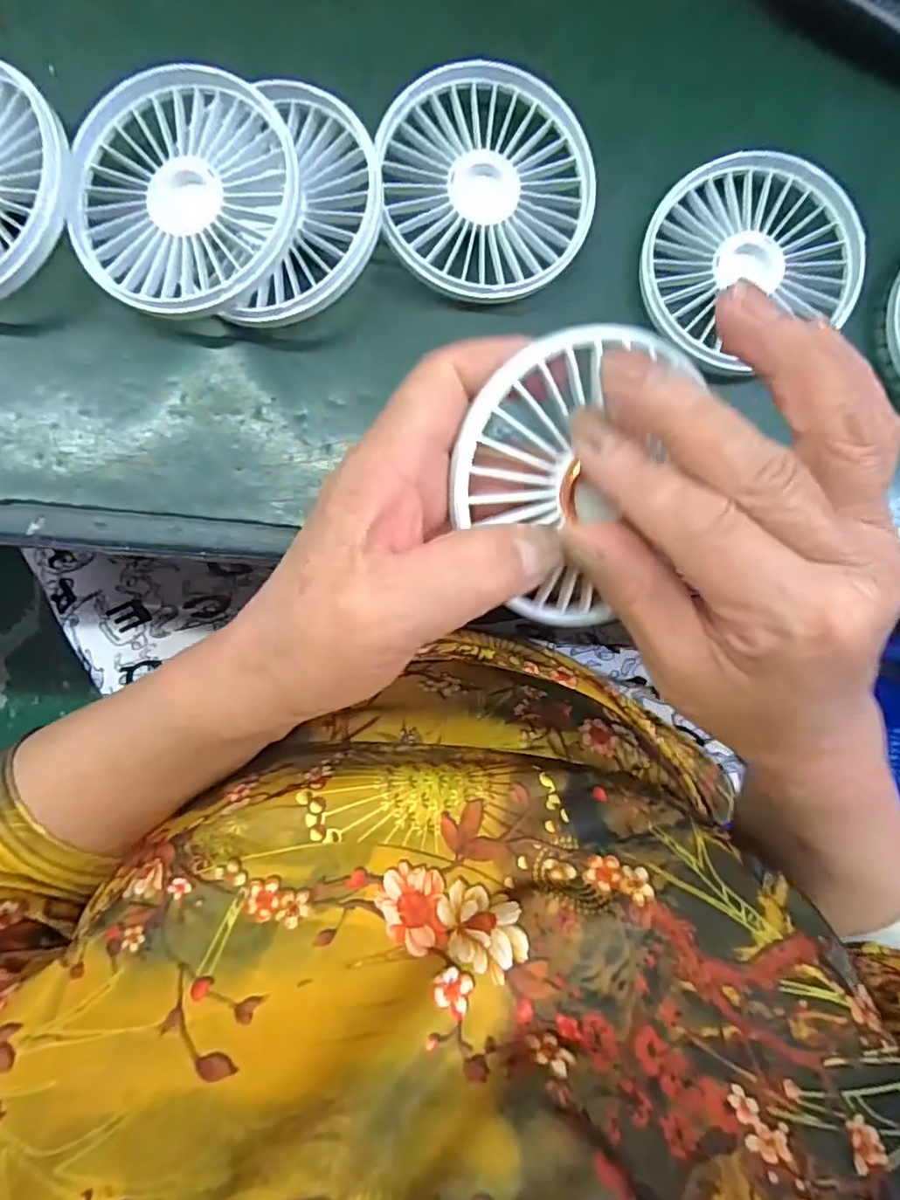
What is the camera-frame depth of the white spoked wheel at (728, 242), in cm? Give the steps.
Edge pixels: (639, 263), (866, 263)
Physical size parallel to the image plane ≈ 9.4 cm
Apparent size = 866 - 639 = 227 px
Focal length ≈ 610 px
Depth = focal length · physical size / apparent size = 610 · 9.4 / 227 = 25.3 cm
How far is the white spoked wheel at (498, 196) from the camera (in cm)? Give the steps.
Edge pixels: (485, 60), (485, 304)
Physical size parallel to the image plane ≈ 10.0 cm
Apparent size = 304 - 60 = 244 px
Depth = focal length · physical size / apparent size = 610 · 10.0 / 244 = 25.0 cm
